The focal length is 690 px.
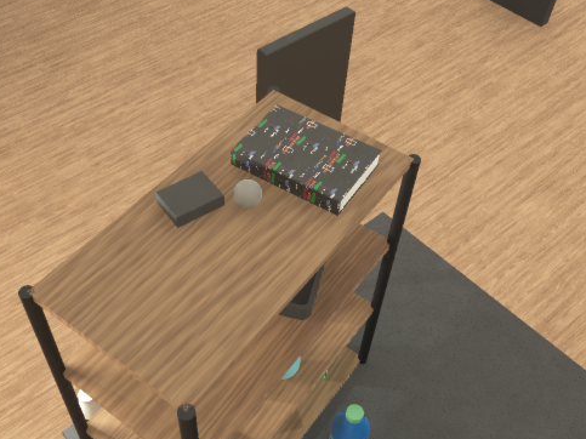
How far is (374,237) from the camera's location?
3.884 feet

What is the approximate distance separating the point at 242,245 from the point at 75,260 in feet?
0.705

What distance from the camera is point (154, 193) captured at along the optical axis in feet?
3.149

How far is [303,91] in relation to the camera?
9.311ft

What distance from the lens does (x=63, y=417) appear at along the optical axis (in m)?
2.248

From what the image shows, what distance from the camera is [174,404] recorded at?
0.756 metres

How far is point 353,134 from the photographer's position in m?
1.066

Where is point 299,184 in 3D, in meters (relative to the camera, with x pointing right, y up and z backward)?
(0.008, 0.048, -0.953)

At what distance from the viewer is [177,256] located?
0.888m

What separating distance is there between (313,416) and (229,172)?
23.96 inches

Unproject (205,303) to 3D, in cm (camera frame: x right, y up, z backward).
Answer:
(-10.8, -10.4, -84.2)

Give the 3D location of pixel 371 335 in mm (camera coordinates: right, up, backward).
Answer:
(158, -232, -1385)

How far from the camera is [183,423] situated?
2.447 ft

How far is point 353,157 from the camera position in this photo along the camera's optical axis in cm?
98.9
